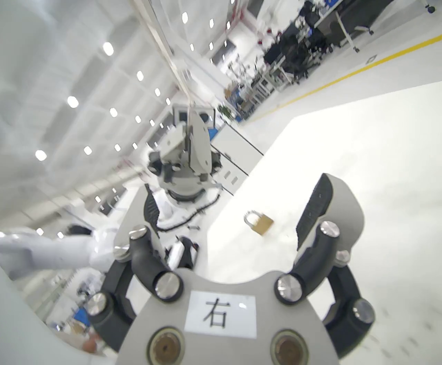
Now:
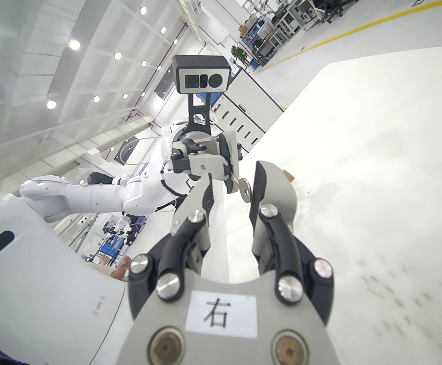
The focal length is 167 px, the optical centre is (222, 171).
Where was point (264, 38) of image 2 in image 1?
[245, 98]
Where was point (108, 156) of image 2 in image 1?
[93, 207]
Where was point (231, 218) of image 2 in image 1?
[216, 271]
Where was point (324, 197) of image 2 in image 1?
hidden
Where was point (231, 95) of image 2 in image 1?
[218, 146]
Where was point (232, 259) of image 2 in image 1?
hidden
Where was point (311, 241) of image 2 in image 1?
hidden
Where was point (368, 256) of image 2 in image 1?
hidden
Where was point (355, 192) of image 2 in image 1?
hidden
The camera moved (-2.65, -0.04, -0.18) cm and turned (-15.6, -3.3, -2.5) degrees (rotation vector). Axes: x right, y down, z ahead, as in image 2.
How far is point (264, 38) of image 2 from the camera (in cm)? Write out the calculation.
Match in image 1: (245, 98)
Lens distortion: small
With the camera's turn undone = (245, 98) rotated by (15.6, 3.3, 2.5) degrees = (265, 35)
Shift in y = 35 - 38 = -3 px, too small to triangulate
Estimated depth ~ 566.5 cm
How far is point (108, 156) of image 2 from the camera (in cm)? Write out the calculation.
Match in image 1: (93, 207)
Lens distortion: too large to triangulate
Estimated depth ~ 651.3 cm
